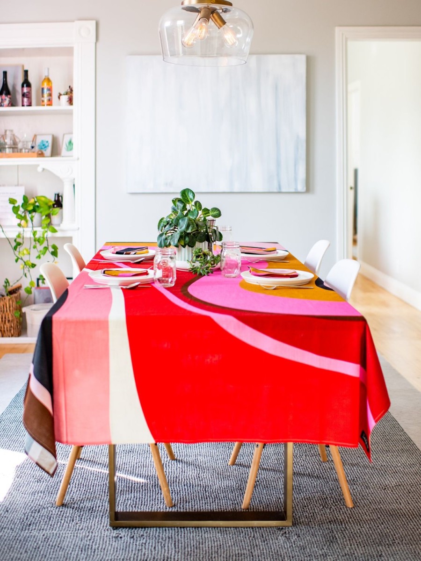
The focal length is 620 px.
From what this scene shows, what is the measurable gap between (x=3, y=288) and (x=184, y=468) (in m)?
2.97

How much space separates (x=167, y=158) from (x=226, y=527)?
2.99m

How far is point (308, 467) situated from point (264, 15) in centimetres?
325

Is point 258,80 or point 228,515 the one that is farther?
point 258,80

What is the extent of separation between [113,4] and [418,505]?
382 centimetres

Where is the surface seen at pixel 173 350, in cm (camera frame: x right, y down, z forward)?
(-10, 20, 172)

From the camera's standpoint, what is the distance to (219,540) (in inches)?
77.3

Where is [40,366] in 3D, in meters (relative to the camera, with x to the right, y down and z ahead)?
(-0.47, 0.24, 1.71)

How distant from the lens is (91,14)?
14.4 feet

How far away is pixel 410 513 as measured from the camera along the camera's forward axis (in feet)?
6.95

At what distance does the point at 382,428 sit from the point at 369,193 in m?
4.73

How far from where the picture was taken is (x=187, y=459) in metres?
2.55

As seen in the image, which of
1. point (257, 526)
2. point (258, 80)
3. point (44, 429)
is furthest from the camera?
point (258, 80)

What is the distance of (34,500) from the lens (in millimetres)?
2211

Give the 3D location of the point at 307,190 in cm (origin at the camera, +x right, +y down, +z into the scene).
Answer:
(72, -66, 454)

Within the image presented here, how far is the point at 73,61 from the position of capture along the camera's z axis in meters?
4.68

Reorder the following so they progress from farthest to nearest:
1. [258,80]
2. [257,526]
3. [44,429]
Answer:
[258,80]
[257,526]
[44,429]

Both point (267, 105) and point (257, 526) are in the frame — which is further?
point (267, 105)

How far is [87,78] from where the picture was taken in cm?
443

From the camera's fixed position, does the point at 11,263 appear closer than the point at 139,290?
No

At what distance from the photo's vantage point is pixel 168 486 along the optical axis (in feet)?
7.35

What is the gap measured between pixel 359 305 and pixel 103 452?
3443 mm

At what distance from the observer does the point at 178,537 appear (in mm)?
1976
